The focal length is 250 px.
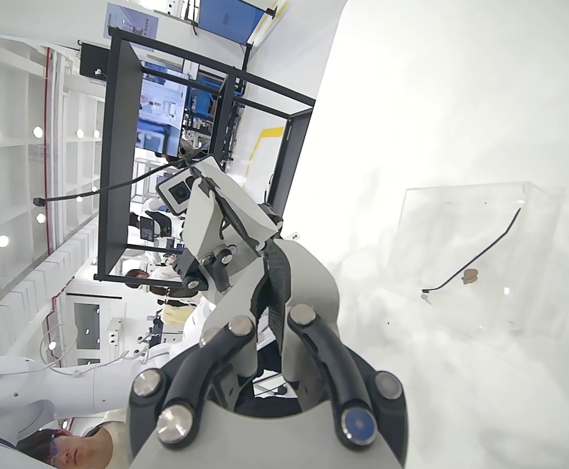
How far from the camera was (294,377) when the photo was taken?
0.277ft

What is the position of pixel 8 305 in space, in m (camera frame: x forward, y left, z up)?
(2.423, 3.047, -0.781)

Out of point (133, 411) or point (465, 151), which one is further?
point (465, 151)

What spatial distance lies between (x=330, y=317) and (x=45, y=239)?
492.0 cm

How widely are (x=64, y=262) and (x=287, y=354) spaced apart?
4.294 meters

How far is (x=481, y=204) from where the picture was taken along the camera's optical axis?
20.2 cm

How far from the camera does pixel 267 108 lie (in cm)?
127.7

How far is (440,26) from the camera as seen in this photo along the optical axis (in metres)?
0.259

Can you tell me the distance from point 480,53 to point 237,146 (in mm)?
4502

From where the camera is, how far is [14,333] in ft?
8.208

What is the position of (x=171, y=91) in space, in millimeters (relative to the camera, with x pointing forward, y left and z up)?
(3665, 1727, 2163)

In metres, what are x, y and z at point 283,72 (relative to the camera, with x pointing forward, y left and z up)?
(2.567, 0.025, 1.677)

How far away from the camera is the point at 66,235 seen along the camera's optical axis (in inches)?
141.67

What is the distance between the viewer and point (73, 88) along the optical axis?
3364mm

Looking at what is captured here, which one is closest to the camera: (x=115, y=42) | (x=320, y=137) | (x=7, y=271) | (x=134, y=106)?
(x=320, y=137)

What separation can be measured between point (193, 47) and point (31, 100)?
237.9cm

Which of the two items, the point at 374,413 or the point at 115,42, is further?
the point at 115,42

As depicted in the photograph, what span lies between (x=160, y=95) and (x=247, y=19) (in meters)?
1.678

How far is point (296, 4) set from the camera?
2560 millimetres

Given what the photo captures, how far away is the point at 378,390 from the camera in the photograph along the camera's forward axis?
6.4cm

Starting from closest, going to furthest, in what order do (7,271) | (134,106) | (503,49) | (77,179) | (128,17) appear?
(503,49) < (134,106) < (7,271) < (128,17) < (77,179)

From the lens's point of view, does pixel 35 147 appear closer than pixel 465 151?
No

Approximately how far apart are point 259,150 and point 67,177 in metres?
3.199
